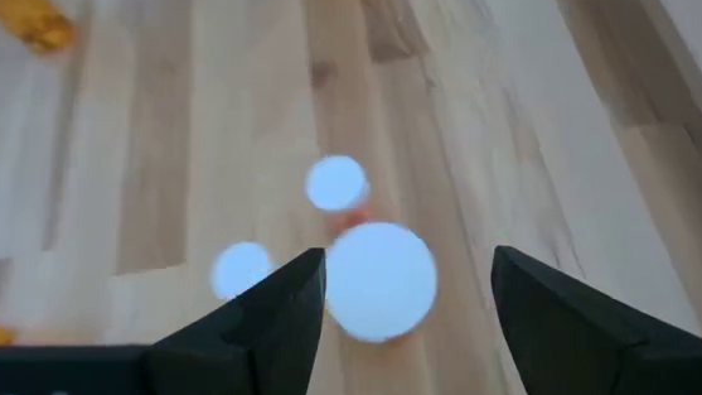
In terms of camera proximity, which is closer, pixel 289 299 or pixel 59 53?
pixel 289 299

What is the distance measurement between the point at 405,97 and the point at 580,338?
0.706ft

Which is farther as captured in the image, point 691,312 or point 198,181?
point 198,181

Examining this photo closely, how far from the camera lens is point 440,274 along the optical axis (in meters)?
0.216

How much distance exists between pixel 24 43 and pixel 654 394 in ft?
1.429

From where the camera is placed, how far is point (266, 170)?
25.9 cm

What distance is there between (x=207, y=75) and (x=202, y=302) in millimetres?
162

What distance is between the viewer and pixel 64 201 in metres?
0.278

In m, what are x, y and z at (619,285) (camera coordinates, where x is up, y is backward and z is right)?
(-0.045, -0.196, 0.135)

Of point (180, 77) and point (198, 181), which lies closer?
point (198, 181)

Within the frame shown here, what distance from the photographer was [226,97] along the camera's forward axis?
287 millimetres

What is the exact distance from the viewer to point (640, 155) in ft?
0.714

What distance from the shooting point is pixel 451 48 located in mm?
269

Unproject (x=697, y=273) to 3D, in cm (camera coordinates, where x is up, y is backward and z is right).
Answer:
(-3.8, -19.1, 17.3)

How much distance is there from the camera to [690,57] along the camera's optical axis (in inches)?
7.40

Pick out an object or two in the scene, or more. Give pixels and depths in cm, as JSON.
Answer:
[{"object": "large white-capped orange medicine bottle", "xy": [381, 279], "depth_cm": 15.4}]

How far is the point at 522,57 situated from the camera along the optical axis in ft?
0.840

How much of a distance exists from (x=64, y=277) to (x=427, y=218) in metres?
0.224
